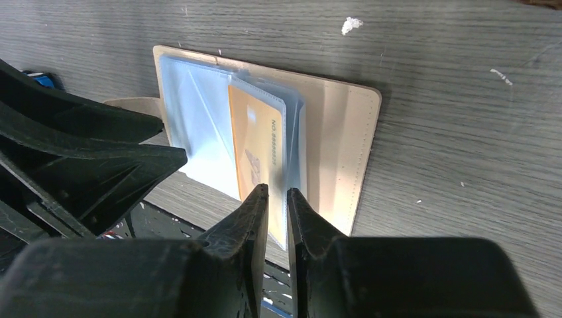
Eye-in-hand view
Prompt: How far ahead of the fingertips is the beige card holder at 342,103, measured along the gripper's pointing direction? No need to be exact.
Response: 4 centimeters

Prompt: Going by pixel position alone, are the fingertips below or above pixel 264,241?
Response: Above

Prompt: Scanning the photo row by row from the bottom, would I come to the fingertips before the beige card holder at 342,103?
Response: Yes

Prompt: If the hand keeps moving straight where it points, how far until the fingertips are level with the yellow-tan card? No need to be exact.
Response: 3 centimeters

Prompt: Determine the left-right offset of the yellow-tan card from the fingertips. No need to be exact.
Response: Left by 1 centimeter

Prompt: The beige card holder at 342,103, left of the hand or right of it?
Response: Right

